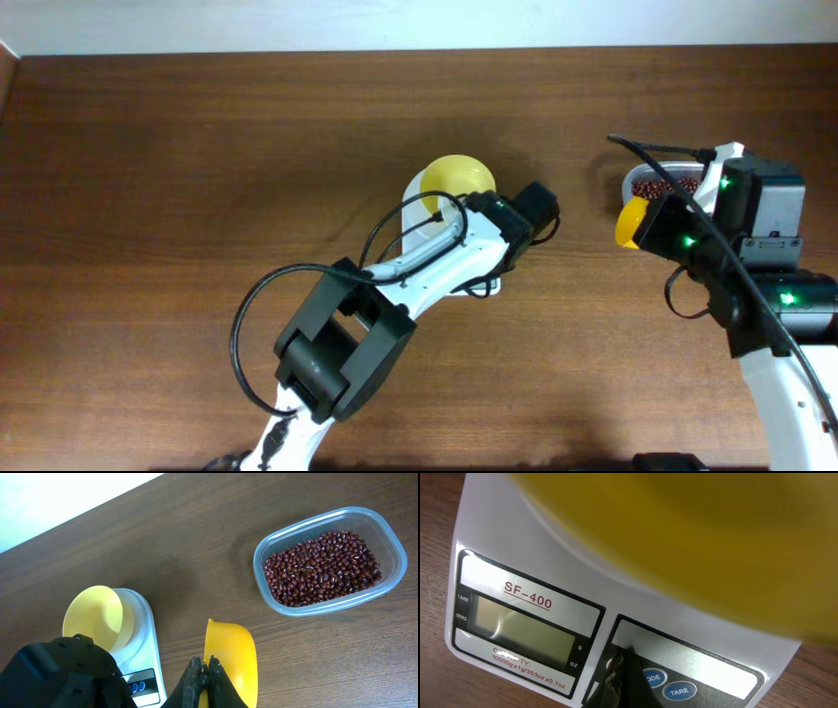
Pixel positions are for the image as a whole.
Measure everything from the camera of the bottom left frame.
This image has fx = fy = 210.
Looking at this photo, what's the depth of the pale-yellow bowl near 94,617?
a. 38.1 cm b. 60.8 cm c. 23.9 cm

a

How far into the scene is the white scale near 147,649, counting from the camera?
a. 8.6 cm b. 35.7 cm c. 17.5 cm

b

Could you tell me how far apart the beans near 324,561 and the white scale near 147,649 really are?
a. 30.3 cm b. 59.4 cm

a

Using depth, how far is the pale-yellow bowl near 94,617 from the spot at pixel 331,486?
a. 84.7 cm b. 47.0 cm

b

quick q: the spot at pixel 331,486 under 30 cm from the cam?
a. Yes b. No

b

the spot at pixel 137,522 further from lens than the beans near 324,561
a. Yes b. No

a

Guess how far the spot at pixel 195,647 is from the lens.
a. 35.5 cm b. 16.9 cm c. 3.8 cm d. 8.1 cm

a

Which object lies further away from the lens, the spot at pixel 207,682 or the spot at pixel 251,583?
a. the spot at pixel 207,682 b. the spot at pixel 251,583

b

